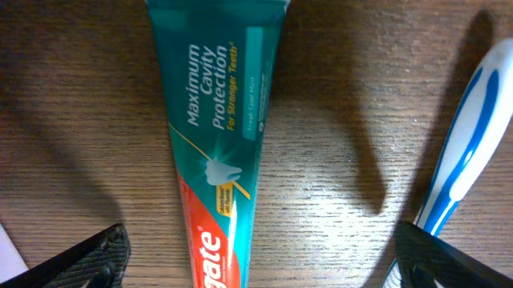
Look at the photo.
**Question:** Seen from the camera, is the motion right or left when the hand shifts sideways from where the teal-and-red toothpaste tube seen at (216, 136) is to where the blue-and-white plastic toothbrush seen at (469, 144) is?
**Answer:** right

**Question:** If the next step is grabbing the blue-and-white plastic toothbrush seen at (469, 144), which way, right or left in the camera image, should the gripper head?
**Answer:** right

